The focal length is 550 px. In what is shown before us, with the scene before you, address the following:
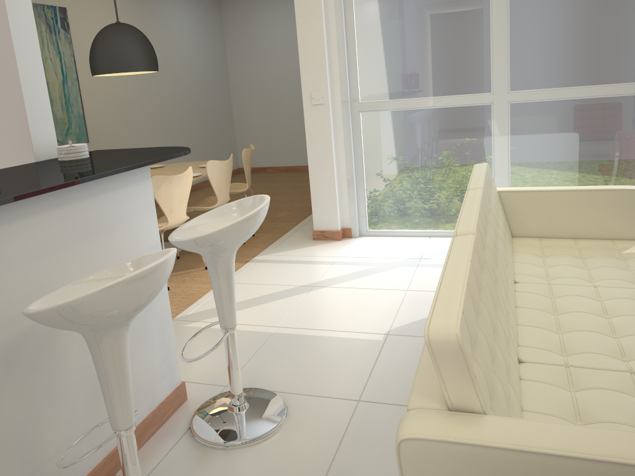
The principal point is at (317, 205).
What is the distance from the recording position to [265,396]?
8.52 feet

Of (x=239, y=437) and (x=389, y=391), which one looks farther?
(x=389, y=391)

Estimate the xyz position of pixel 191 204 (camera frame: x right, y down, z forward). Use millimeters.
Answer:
(-1740, -19, 7608)

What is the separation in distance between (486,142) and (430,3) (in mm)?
1278

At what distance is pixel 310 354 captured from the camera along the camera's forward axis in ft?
10.0

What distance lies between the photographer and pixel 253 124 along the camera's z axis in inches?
386

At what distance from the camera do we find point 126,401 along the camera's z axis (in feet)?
5.59

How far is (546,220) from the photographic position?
330 cm

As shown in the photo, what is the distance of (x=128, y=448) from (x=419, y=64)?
394cm

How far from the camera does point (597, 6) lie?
428 cm

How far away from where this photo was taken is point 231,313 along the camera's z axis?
2.38 m

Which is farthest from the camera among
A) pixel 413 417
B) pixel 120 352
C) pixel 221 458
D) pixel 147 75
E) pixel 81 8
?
pixel 147 75

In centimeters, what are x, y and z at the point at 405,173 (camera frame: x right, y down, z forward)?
(81, -29, 506)

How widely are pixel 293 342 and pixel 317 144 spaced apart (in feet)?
7.60

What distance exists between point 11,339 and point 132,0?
6.47 metres

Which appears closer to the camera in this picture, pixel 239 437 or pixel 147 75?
pixel 239 437

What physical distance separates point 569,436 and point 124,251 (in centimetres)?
179

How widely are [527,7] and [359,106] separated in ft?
5.25

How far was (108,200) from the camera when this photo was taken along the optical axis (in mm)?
2201

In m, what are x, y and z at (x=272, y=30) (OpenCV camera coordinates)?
(-0.76, -2.97, 9.31)

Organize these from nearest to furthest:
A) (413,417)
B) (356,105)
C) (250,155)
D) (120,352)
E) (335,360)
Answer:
(413,417) < (120,352) < (335,360) < (356,105) < (250,155)

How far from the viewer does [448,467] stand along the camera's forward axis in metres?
1.12

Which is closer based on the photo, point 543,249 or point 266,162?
point 543,249
